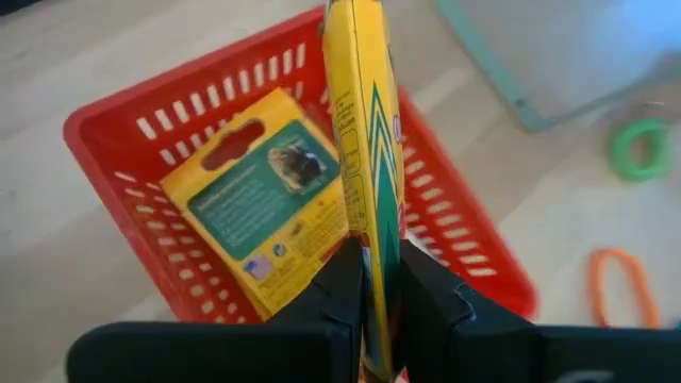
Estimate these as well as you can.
> Depth-wise, the yellow-and-green crayon box at (364,149) or the spot at (490,89): which comes first?
yellow-and-green crayon box at (364,149)
> In this picture, how far from the camera is the spot at (647,221)? Use cm.
24.0
> Tell me which of the spot at (184,144) and the spot at (430,126) sits nearer to the lens.
spot at (184,144)
> Depth comparison between the spot at (129,237) and the spot at (395,26): which is farther?
spot at (395,26)
> How long would a straight line from the spot at (647,221) to the yellow-and-green crayon box at (364,149) be? Use cm.
26.3
> how far apart the spot at (430,126) and the spot at (184,144)
Use cm.
13.7
> How far does the camera sit from the spot at (339,204)? Use cm.
15.7
